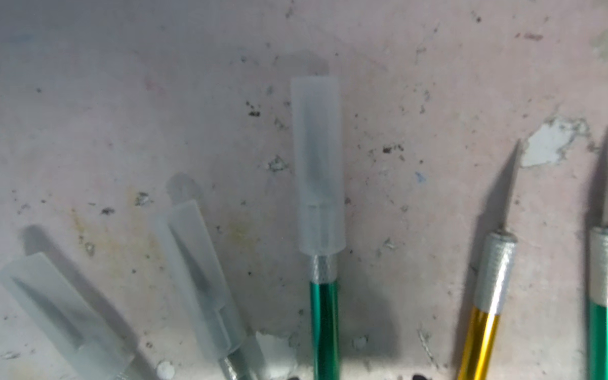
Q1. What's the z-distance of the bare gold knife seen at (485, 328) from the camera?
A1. It's 0.089 m away.

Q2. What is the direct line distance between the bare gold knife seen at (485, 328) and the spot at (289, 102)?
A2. My estimate is 0.079 m.

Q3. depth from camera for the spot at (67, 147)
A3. It's 0.101 m away.

